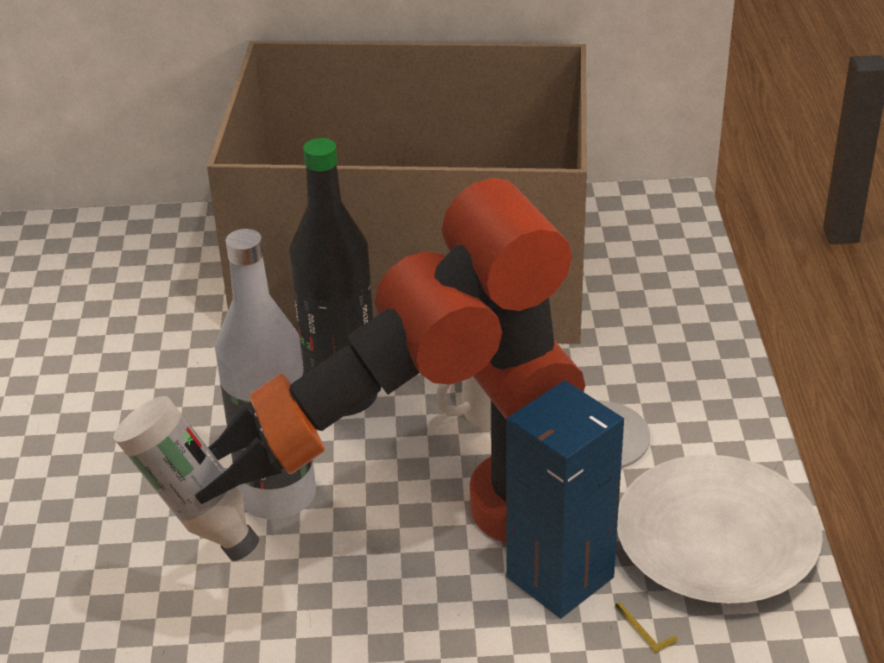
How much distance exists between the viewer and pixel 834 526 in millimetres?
2337

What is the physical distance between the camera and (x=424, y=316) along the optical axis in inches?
48.32

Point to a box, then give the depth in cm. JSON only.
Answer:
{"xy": [563, 496], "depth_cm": 127.0}

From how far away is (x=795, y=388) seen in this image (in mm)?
2583

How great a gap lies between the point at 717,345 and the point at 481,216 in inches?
19.68

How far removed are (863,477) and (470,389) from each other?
109.4 centimetres

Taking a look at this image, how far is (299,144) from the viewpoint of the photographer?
5.990 feet

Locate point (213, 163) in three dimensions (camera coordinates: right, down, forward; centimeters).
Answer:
(-23.0, -16.9, 155.3)

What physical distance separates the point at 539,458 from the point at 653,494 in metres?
0.232

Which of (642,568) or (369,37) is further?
(369,37)

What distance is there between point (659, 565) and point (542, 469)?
7.63 inches

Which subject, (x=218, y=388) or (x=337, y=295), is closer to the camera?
(x=337, y=295)

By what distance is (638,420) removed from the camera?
1558mm

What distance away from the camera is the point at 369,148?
1.822m

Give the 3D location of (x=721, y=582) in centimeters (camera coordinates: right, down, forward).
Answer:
(25.1, 22.6, 138.8)

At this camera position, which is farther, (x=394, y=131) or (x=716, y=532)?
(x=394, y=131)

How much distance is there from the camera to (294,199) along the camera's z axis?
5.139 ft

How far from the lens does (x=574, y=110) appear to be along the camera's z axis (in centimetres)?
177.1
